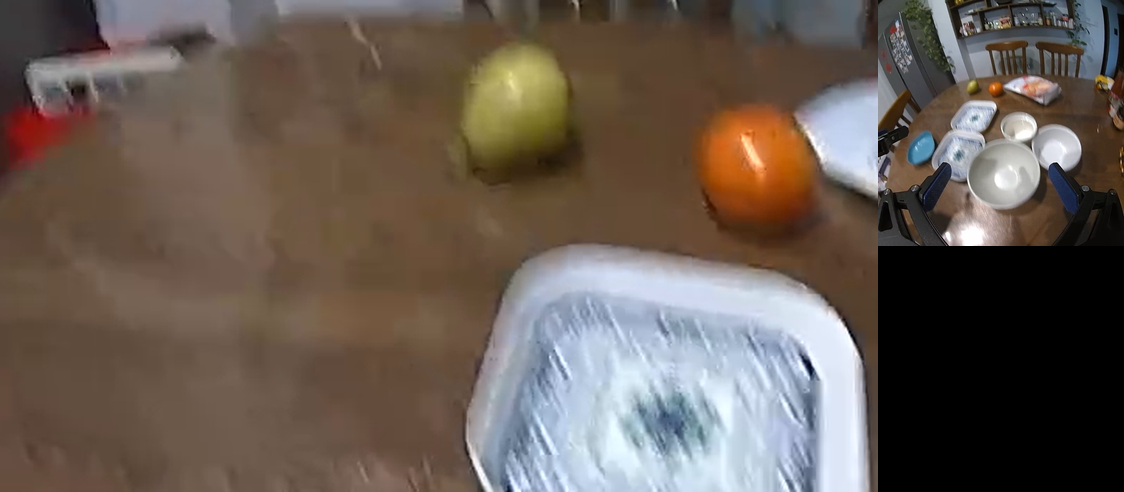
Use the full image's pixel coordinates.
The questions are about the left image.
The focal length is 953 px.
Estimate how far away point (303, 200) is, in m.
0.485
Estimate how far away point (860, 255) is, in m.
0.464
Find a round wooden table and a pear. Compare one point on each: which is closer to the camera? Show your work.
Round wooden table: at (210, 314), depth ≈ 42.4 cm
Pear: at (515, 106), depth ≈ 47.2 cm
Compare the depths: 42.4 < 47.2
Closer: round wooden table
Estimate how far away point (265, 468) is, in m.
0.364
